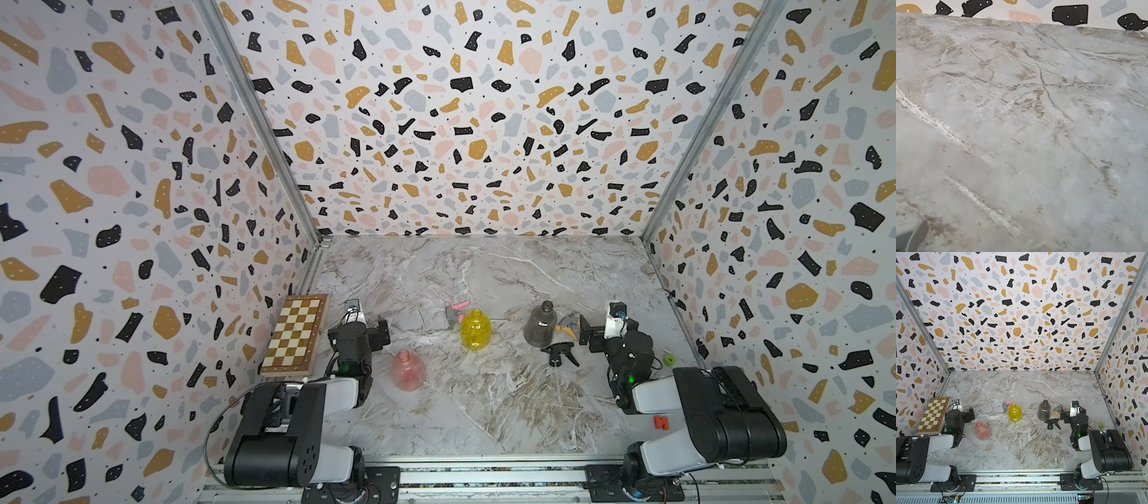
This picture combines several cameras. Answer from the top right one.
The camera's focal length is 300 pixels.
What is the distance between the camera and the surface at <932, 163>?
Approximately 239 mm

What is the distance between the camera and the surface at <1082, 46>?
Approximately 417 mm

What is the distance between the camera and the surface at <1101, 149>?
Approximately 285 mm

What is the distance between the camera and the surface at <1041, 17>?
Approximately 474 mm

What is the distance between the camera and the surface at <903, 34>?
Approximately 373 mm

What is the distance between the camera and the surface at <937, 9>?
Approximately 449 mm

